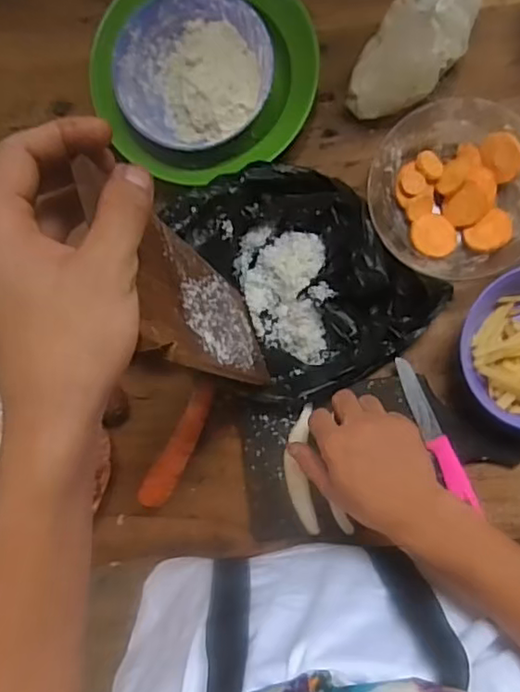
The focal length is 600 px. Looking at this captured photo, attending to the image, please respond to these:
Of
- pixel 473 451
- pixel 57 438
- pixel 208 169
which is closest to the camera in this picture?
pixel 57 438

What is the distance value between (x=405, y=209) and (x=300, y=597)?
38.1 centimetres

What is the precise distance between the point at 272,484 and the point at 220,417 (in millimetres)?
86

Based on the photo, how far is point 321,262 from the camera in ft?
1.976

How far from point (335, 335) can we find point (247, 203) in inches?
5.92

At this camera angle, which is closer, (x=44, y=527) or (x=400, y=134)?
(x=44, y=527)

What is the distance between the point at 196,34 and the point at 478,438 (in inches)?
19.52

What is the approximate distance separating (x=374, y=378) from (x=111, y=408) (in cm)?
26.1

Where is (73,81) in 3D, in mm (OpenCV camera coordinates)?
(-198, -276, 688)

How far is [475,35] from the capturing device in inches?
25.37

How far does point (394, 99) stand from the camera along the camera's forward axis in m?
0.607

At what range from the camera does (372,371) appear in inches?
23.05

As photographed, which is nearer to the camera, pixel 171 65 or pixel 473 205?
pixel 473 205

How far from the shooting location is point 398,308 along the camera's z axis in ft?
1.950

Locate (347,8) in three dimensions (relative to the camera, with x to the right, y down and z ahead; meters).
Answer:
(0.094, -0.353, 0.689)

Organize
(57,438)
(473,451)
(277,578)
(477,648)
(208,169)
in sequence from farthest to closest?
1. (208,169)
2. (473,451)
3. (277,578)
4. (477,648)
5. (57,438)

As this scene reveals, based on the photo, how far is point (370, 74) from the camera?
1.957 ft

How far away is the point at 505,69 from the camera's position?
25.28 inches

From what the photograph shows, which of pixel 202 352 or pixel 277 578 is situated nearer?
pixel 202 352

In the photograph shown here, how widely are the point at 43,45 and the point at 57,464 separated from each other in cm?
60.1

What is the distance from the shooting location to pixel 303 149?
638mm

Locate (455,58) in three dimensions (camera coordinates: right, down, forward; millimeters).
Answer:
(196, -281, 634)

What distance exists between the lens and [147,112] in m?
0.645
